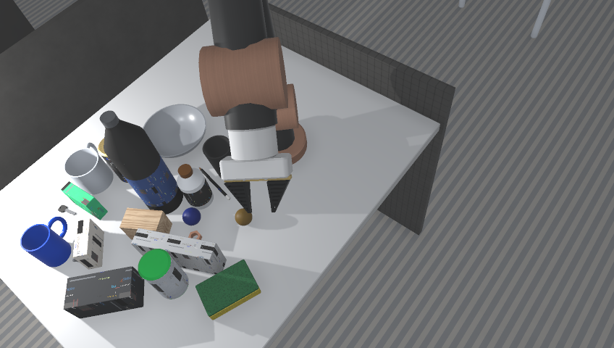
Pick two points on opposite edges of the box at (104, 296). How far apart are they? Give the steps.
Actual size ≈ 8.9 cm
Edges: (100, 272), (107, 313)
Size in pixels = sqrt((107 - 100)^2 + (313 - 272)^2) = 42 px
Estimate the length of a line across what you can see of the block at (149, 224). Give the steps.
Actual size ≈ 10.8 cm
Edges: (121, 224), (171, 224)
Size in pixels = 171 - 121 = 50 px
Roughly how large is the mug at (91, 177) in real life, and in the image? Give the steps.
Actual size ≈ 11.6 cm
Edges: (75, 152), (101, 192)
Size in pixels = sqrt((101 - 75)^2 + (192 - 152)^2) = 48 px
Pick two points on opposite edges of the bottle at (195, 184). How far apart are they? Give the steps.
Actual size ≈ 5.9 cm
Edges: (182, 193), (205, 179)
Size in pixels = sqrt((205 - 182)^2 + (193 - 179)^2) = 27 px
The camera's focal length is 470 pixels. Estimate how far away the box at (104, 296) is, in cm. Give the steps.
Depth = focal length * actual size / size in pixels = 470 * 8.9 / 42 = 99.6 cm
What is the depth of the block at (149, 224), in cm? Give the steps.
Depth = focal length * actual size / size in pixels = 470 * 10.8 / 50 = 101.5 cm
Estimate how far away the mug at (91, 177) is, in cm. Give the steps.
Depth = focal length * actual size / size in pixels = 470 * 11.6 / 48 = 113.6 cm
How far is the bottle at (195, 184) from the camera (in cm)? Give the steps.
Depth = focal length * actual size / size in pixels = 470 * 5.9 / 27 = 102.7 cm
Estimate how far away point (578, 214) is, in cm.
170.0
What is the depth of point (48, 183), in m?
1.211
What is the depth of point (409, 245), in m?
1.700
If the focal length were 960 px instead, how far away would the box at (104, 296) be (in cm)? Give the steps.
Depth = focal length * actual size / size in pixels = 960 * 8.9 / 42 = 203.4 cm
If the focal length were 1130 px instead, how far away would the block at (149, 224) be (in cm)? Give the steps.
Depth = focal length * actual size / size in pixels = 1130 * 10.8 / 50 = 244.1 cm
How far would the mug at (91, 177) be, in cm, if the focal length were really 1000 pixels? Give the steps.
Depth = focal length * actual size / size in pixels = 1000 * 11.6 / 48 = 241.7 cm
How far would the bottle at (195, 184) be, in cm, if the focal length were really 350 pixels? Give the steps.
Depth = focal length * actual size / size in pixels = 350 * 5.9 / 27 = 76.5 cm
